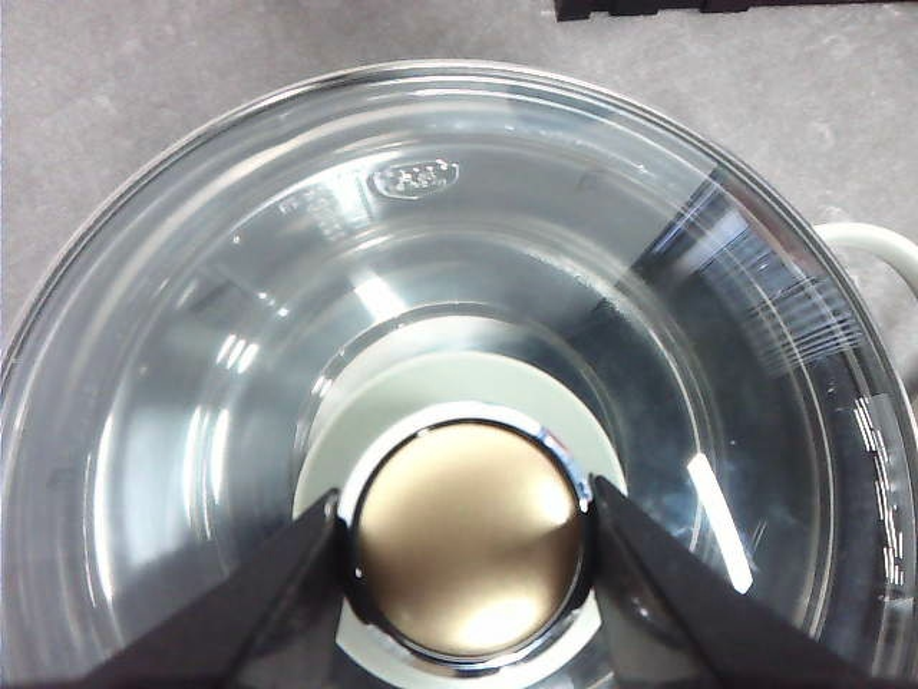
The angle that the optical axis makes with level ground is 84 deg.
